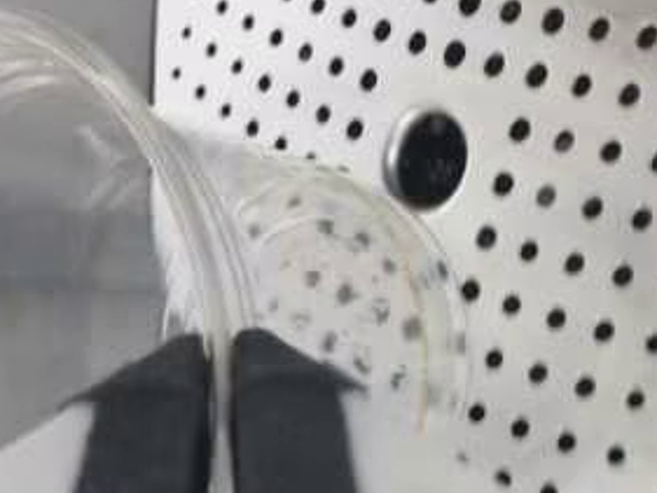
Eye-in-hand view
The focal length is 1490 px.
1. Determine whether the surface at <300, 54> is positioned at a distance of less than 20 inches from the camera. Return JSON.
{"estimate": true}
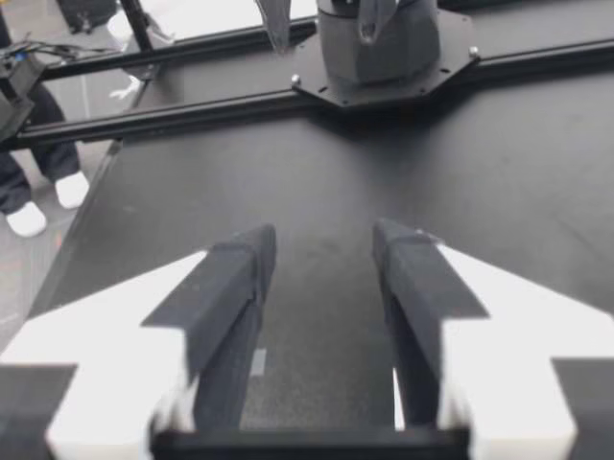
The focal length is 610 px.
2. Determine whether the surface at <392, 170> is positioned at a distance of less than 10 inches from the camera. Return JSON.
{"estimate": false}
